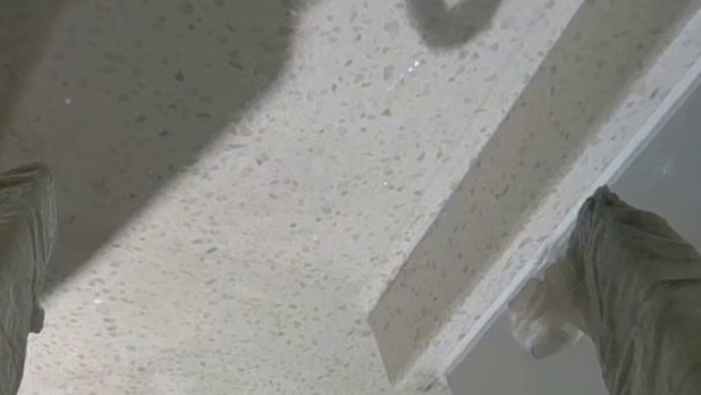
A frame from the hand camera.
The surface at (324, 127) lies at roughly 26 cm from the camera.
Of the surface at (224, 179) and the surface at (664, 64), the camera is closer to the surface at (664, 64).
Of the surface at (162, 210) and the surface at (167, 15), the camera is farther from the surface at (162, 210).
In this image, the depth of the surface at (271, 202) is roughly 28 cm.
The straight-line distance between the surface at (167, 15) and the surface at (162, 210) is 8 cm.
